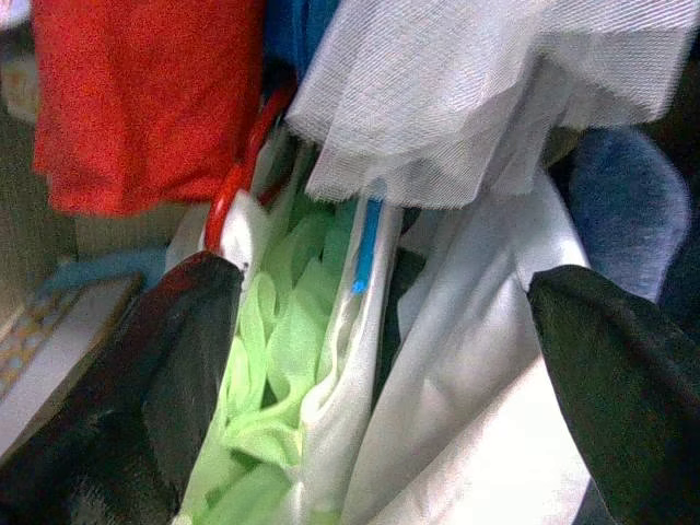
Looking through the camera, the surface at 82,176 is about 5.0 in away.
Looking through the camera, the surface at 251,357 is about 9.8 in away.
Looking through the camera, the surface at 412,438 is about 8.7 in away.
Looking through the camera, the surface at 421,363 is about 9.2 in away.
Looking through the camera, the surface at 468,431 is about 7.2 in away.
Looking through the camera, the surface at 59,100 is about 4.7 in away.
